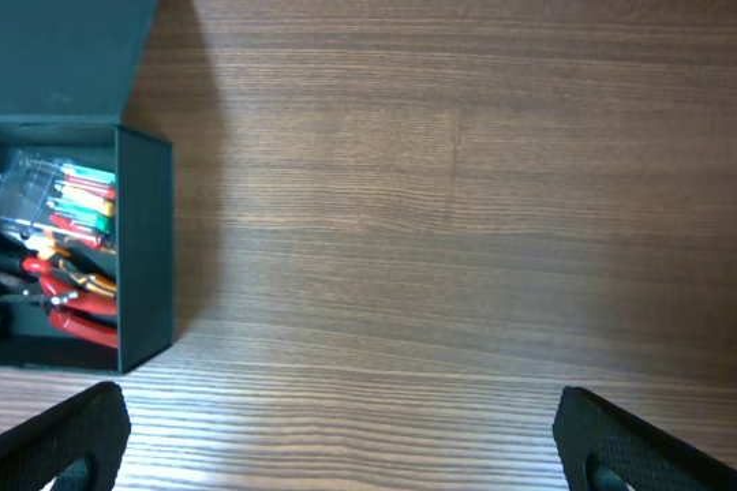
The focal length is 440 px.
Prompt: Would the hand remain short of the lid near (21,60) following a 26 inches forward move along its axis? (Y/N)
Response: N.

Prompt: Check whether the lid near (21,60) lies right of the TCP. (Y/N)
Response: N.

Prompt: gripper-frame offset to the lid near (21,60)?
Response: 9.6 inches to the left / 2.4 inches up / 11.2 inches forward.

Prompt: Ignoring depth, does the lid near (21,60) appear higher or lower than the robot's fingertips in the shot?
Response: Higher.

